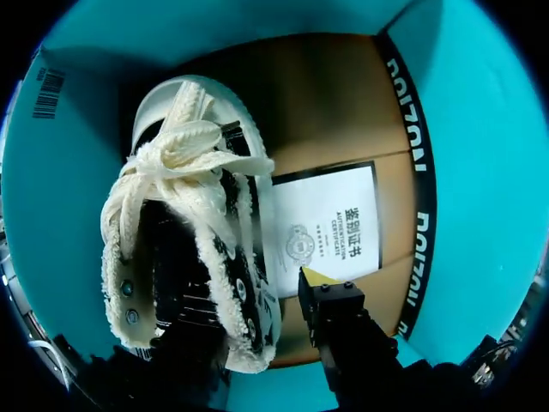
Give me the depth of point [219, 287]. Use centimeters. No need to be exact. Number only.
6
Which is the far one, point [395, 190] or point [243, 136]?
point [395, 190]
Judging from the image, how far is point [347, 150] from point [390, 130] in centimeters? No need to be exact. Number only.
5
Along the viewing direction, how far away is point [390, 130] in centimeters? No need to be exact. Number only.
14
